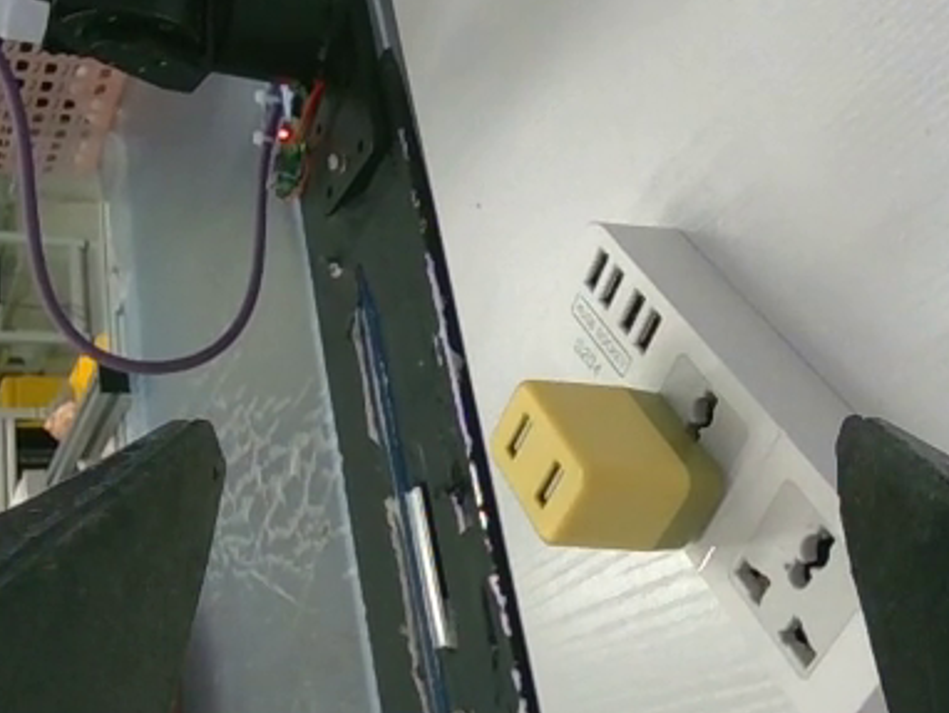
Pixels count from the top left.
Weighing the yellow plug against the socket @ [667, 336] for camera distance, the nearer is the yellow plug.
